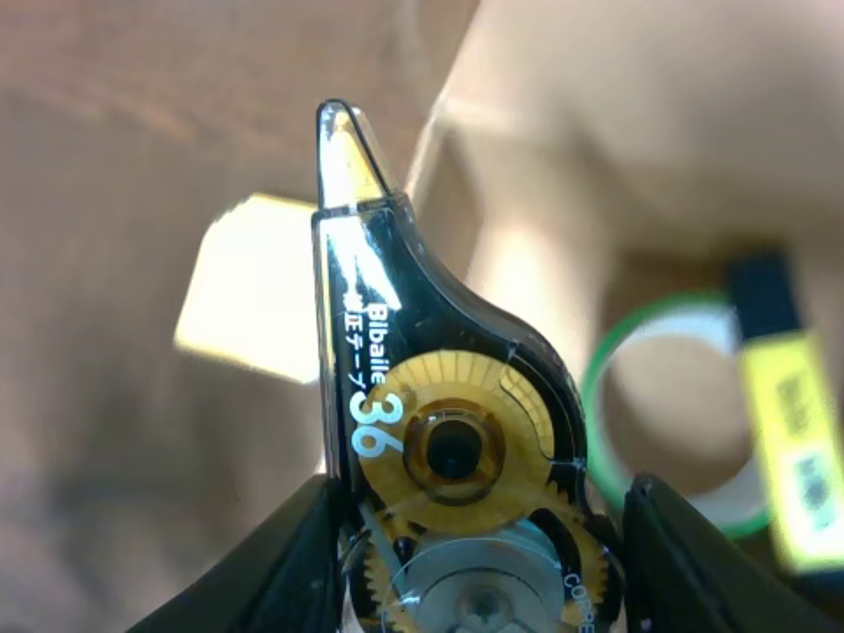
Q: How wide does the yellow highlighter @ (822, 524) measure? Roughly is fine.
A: 3 centimeters
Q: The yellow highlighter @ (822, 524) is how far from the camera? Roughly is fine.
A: 18 centimeters
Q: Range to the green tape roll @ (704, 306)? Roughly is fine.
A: 23 centimeters
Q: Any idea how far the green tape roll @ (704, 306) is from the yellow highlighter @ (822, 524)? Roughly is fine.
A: 9 centimeters
